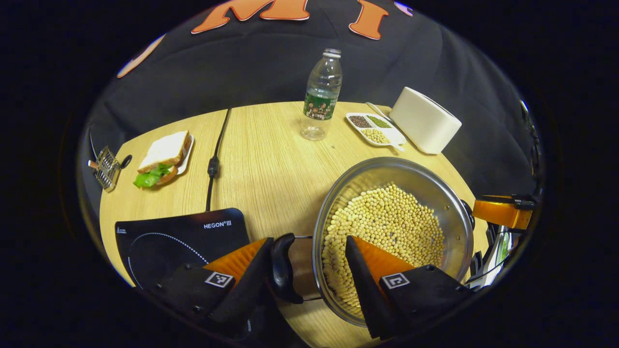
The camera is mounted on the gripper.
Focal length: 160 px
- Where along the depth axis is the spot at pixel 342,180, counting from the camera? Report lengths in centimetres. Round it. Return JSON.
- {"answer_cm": 16}
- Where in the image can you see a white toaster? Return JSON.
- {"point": [424, 121]}
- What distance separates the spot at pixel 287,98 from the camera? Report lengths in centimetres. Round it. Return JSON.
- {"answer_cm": 43}
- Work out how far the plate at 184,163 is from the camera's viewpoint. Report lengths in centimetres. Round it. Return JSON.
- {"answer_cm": 20}
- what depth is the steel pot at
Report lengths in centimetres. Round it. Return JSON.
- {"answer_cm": 20}
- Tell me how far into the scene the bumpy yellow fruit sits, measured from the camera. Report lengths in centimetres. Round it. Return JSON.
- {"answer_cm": null}
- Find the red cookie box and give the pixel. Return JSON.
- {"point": null}
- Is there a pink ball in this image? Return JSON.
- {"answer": false}
